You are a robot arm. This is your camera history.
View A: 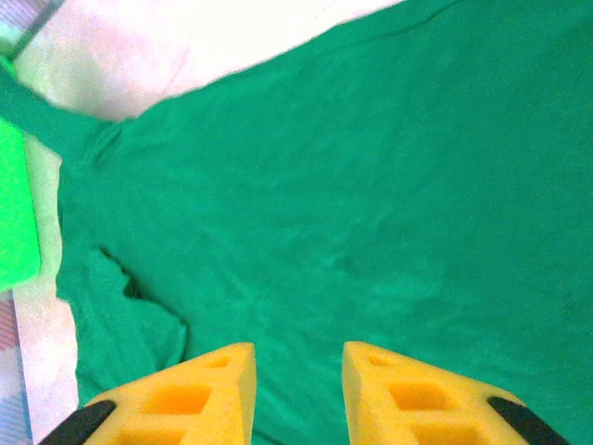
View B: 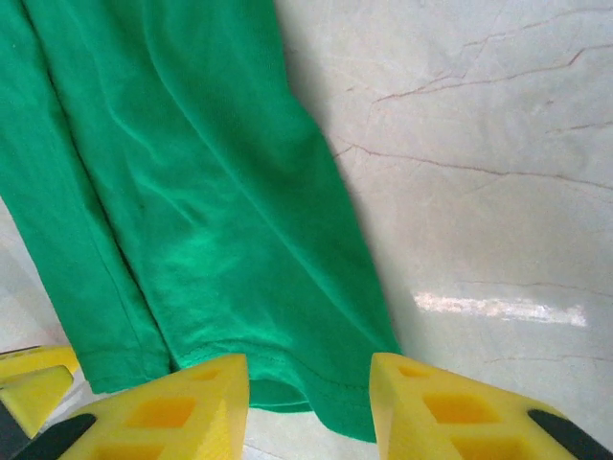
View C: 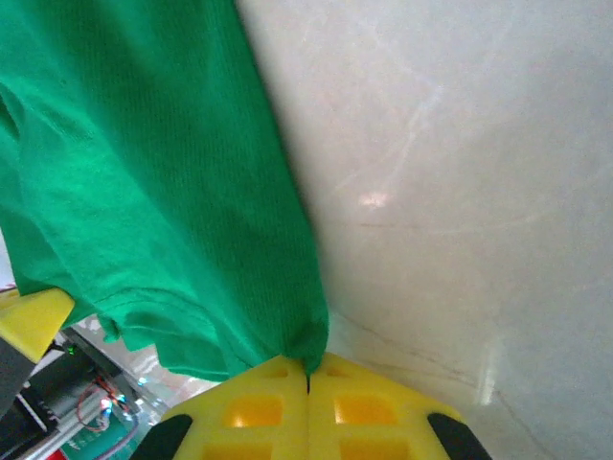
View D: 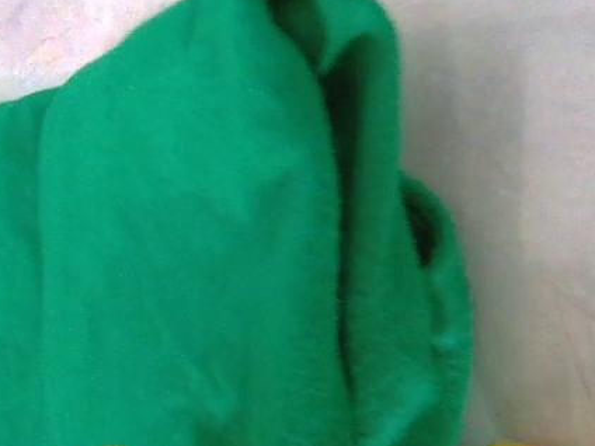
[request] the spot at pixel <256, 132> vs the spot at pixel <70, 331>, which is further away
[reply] The spot at pixel <70, 331>, by depth.
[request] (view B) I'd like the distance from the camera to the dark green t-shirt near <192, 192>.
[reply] It's about 0.150 meters away.
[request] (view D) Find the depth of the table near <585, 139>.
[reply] It's about 0.079 meters away.
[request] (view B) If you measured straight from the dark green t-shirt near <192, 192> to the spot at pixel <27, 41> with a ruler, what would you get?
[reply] Around 0.127 meters, point to point.
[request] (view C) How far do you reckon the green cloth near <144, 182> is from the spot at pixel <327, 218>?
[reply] It comes to 0.045 meters.
